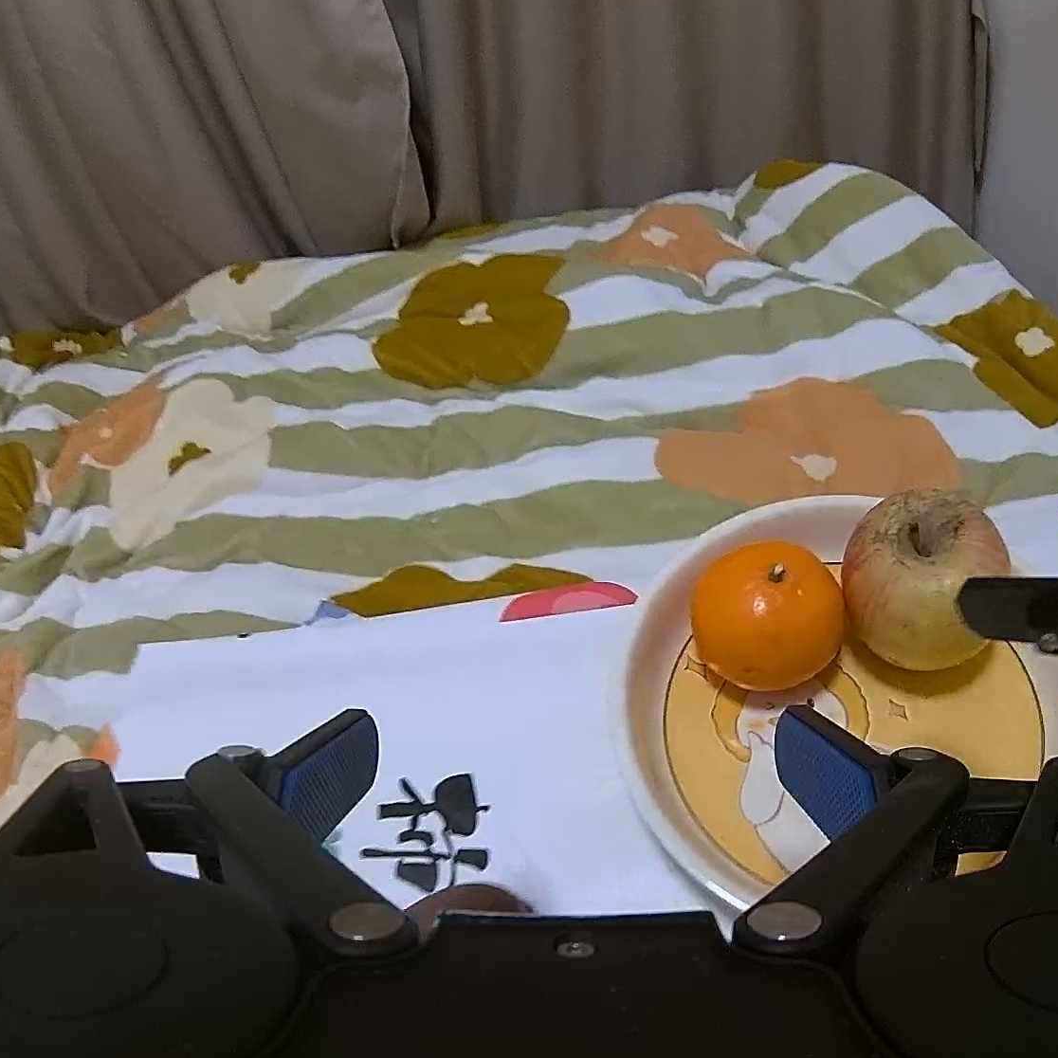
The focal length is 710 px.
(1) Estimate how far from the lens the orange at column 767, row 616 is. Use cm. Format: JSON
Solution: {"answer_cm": 25.3}
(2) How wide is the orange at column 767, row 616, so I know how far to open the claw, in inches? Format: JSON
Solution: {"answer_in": 2.4}
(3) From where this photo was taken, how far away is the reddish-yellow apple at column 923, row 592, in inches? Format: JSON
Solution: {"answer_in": 9.2}
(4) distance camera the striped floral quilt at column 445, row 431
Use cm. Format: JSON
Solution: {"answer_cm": 73.7}
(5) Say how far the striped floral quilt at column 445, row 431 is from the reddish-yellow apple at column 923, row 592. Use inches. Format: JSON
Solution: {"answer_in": 23.1}
